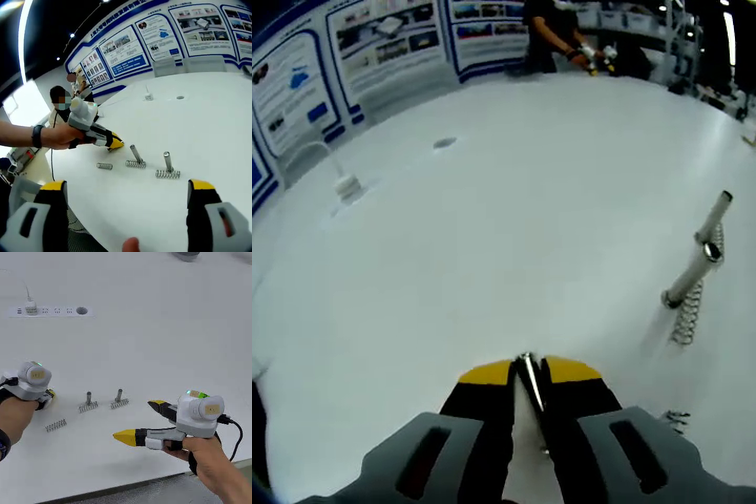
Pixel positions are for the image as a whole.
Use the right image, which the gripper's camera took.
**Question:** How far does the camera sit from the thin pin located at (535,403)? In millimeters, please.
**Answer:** 101 millimeters

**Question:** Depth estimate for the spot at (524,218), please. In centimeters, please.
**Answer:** 19.4 centimeters

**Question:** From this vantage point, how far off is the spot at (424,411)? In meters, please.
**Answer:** 0.106 meters

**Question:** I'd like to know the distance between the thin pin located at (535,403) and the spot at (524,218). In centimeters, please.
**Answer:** 14.6 centimeters

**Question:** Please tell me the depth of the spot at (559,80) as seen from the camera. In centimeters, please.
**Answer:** 71.8 centimeters

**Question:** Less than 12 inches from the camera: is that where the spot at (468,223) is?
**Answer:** Yes

